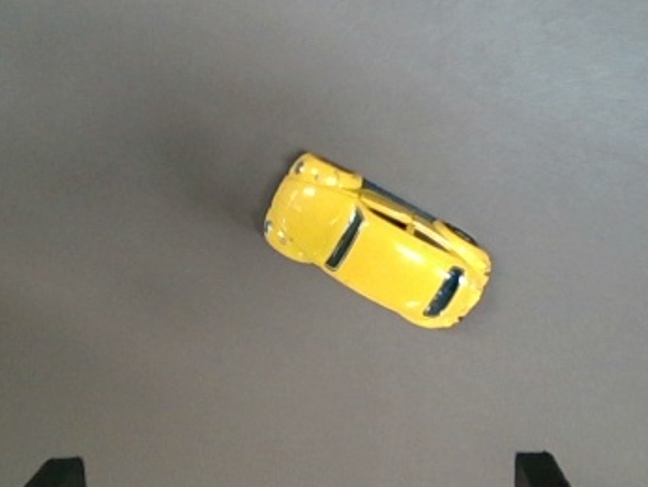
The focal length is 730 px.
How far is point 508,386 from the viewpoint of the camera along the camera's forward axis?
0.350 metres

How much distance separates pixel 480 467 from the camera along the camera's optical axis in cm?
36.1

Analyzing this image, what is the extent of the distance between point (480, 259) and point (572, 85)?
0.087m

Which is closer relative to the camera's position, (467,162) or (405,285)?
(405,285)

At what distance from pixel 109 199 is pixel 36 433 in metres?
0.131

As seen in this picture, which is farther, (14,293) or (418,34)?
(14,293)

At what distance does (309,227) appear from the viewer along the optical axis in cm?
30.1

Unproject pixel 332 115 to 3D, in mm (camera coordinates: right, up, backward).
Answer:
(4, 58, -326)

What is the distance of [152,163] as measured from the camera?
339mm

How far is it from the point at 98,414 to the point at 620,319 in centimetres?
26.0

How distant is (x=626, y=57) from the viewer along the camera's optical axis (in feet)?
1.005

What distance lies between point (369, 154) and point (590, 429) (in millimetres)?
171

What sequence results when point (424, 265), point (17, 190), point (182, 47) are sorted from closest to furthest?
point (424, 265)
point (182, 47)
point (17, 190)

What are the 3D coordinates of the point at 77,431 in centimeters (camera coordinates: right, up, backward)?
(-12.5, -9.5, -37.7)

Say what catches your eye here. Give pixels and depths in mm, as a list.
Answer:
- car (379, 244): 295 mm

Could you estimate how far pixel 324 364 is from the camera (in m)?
0.356

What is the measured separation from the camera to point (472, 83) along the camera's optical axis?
1.037 feet

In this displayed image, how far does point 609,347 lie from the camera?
1.114ft
